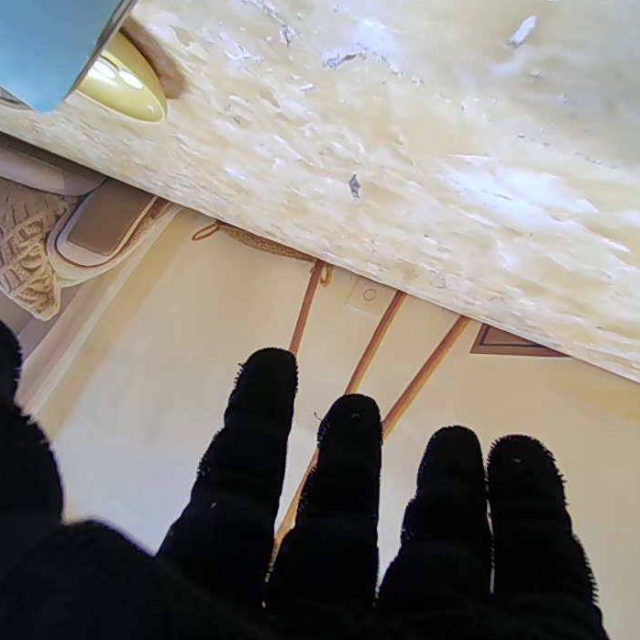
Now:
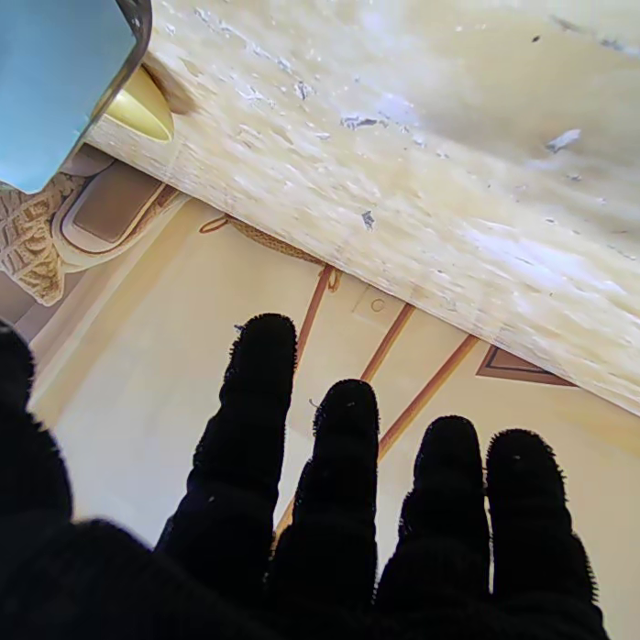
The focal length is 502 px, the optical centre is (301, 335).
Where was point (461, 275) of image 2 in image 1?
[446, 234]
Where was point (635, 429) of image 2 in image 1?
[629, 393]
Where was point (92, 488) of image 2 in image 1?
[90, 495]
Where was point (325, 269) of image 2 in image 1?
[316, 265]
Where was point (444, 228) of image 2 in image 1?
[426, 176]
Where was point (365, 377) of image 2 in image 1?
[362, 368]
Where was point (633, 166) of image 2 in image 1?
[585, 47]
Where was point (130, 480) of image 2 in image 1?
[133, 486]
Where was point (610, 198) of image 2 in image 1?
[570, 92]
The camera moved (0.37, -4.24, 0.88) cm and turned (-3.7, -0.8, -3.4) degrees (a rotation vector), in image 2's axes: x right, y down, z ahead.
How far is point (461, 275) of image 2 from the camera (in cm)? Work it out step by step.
Match in image 1: (446, 234)
Lens distortion: small
Corrected for the turn = (446, 234) rotated by (3.7, 0.8, 3.4) degrees = (463, 209)
Parallax in y = 209 - 275 = -66 px
Pixels from centre = 209 - 335 = -126 px
Depth = (focal length · move down - pixels from centre · move ahead) / parallax = (502 · (-4.24) - (-126) · 0.88) / (-66) = (-2128.48 - (-110.88)) / (-66) = -2017.6 / (-66) = 30.6 cm
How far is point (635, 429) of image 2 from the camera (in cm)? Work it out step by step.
Match in image 1: (629, 393)
Lens distortion: small
Corrected for the turn = (629, 393) rotated by (3.7, 0.8, 3.4) degrees = (634, 380)
Parallax in y = 380 - 429 = -49 px
Pixels from centre = 380 - 335 = 45 px
Depth = (focal length · move down - pixels from centre · move ahead) / parallax = (502 · (-4.24) - 45 · 0.88) / (-49) = (-2128.48 - 39.6) / (-49) = -2168.08 / (-49) = 44.2 cm
